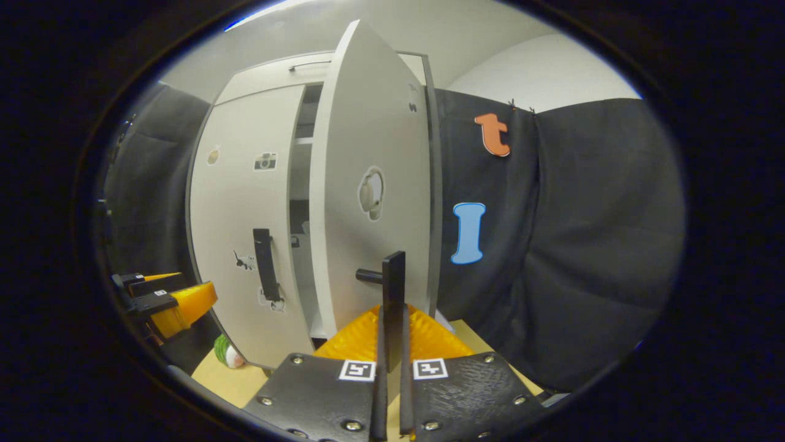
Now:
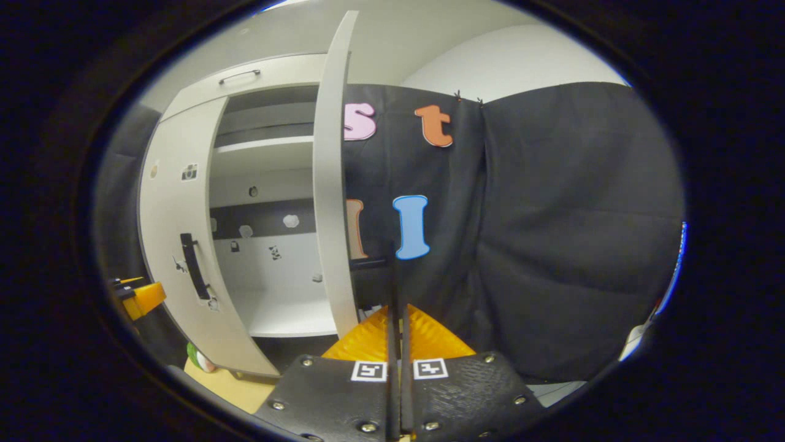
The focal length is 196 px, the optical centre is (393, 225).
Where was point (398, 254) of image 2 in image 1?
[453, 259]
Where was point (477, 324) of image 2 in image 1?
[512, 332]
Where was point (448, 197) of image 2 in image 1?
[504, 206]
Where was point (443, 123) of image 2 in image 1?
[501, 132]
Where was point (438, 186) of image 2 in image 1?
[496, 195]
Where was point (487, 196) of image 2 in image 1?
[539, 207]
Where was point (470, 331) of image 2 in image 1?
[504, 339]
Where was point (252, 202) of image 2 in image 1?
hidden
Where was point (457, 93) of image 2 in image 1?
[512, 102]
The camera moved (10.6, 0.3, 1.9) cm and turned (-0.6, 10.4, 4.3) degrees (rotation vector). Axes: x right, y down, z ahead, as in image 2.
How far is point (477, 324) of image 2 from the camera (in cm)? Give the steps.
Same point in image 1: (512, 332)
Lens distortion: too large to triangulate
Depth ≈ 103.2 cm
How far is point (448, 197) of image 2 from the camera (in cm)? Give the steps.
Same point in image 1: (504, 206)
Lens distortion: too large to triangulate
Depth ≈ 92.6 cm
